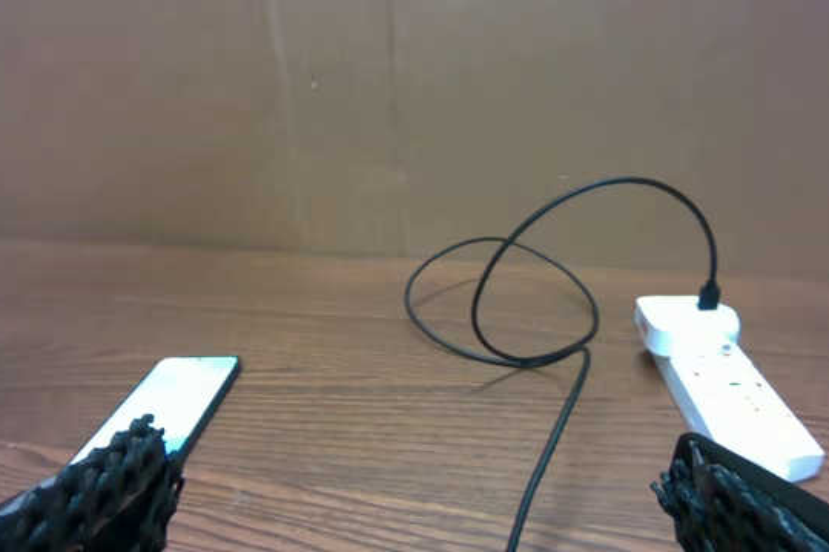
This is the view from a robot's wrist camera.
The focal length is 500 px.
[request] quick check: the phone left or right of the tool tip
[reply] left
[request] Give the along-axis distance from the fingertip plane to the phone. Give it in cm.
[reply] 25.6
